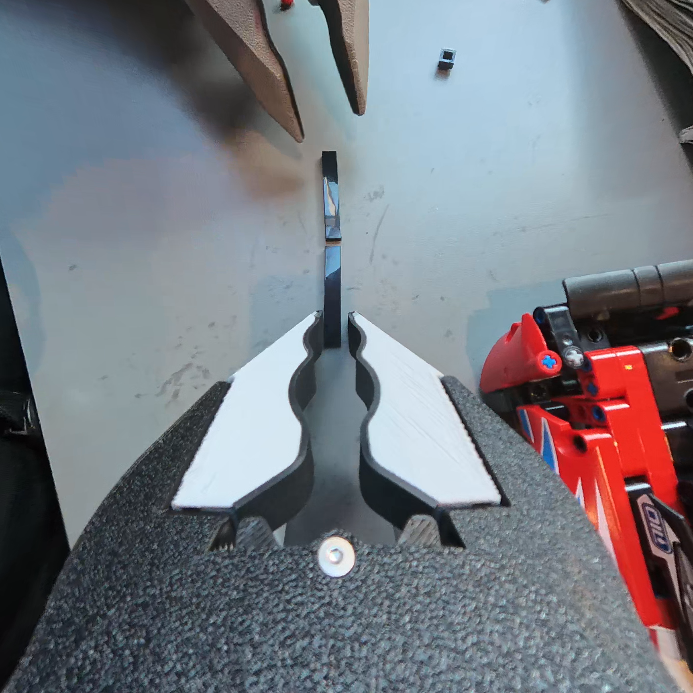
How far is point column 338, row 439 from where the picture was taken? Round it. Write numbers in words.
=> fifteen centimetres
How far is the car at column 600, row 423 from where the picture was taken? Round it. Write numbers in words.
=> ten centimetres
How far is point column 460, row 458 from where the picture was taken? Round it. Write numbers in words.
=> seven centimetres
